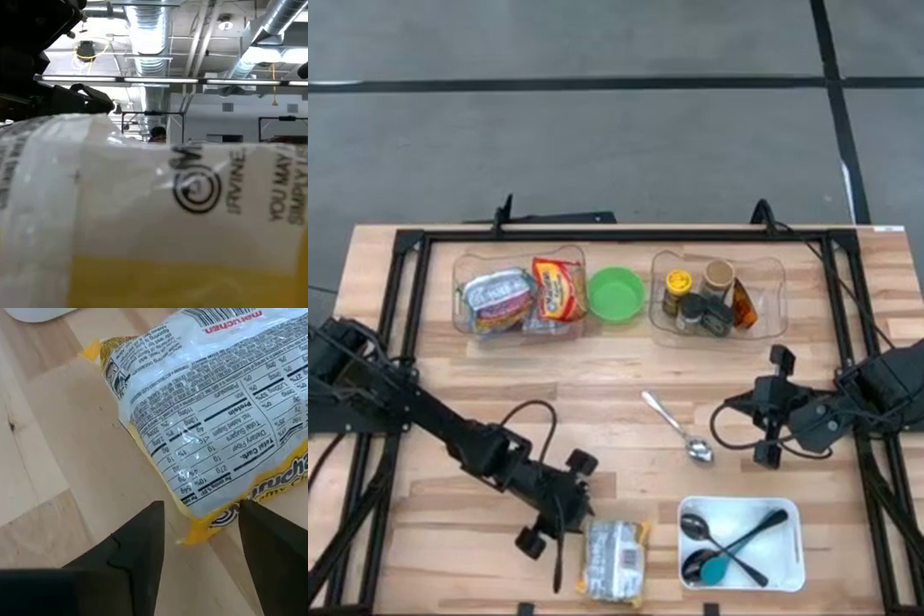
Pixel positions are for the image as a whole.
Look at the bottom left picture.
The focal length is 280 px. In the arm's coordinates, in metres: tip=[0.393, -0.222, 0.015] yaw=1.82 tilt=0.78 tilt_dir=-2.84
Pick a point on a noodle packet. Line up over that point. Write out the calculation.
Noodle packet: at (256, 402)
Going straight down, the gripper lands at: (206, 513)
Gap right in the image ≈ 0.021 m
Gap up in the image ≈ 0.037 m
Image right, in the arm's axes = (cos(yaw), sin(yaw)) = (cos(1.82), sin(1.82)) = (-0.247, 0.969)
Image up, in the arm's axes = (-sin(yaw), cos(yaw)) = (-0.969, -0.247)
Move = gap right × image right + gap up × image up = 0.021 × (-0.247, 0.969) + 0.037 × (-0.969, -0.247) = (-0.041, 0.011) m
Target = tip + move = (0.393, -0.222) + (-0.041, 0.011) = (0.352, -0.211) m
Distance to move = √((-0.041)² + 0.011²) = 0.042 m
Already lined up (within 0.02 m)? 0.042 ≥ 0.02, so no
